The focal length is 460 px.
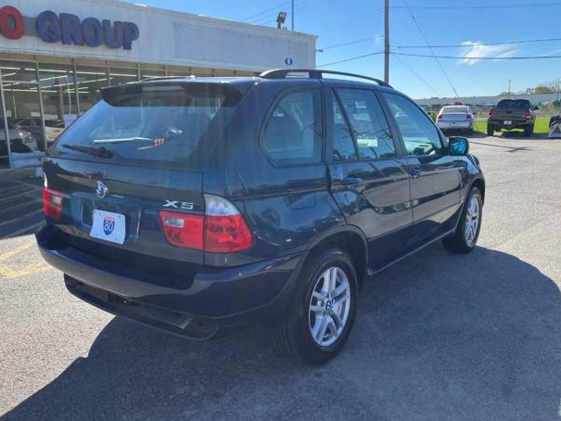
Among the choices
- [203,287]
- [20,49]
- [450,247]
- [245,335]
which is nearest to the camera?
[203,287]

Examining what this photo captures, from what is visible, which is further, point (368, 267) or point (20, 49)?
point (20, 49)

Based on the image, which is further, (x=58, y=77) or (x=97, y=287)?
(x=58, y=77)

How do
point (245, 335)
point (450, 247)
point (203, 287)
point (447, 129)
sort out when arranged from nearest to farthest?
point (203, 287), point (245, 335), point (450, 247), point (447, 129)

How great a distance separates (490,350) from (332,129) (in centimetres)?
186

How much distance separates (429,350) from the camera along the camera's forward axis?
3177mm

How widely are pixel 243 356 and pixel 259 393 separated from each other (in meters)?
0.42

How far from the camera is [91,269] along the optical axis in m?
2.69

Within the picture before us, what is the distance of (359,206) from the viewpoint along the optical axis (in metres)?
3.10

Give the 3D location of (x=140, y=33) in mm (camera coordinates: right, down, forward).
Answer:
(-4159, -5245, 13619)

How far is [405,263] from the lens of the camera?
16.2 ft

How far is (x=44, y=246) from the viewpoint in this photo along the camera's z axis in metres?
3.06

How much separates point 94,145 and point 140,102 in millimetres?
405

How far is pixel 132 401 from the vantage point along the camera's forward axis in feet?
8.48

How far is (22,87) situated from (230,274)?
41.3ft

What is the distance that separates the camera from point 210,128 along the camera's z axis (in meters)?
2.43

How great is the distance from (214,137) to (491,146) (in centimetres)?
1902

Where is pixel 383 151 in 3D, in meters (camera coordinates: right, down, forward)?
(0.79, -0.45, 3.52)

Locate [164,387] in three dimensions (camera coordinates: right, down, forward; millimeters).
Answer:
(-691, 1053, 2734)

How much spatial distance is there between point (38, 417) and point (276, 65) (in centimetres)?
1687

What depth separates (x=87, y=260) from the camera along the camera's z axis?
278 centimetres

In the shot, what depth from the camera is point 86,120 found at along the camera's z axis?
10.4 ft

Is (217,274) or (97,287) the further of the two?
(97,287)
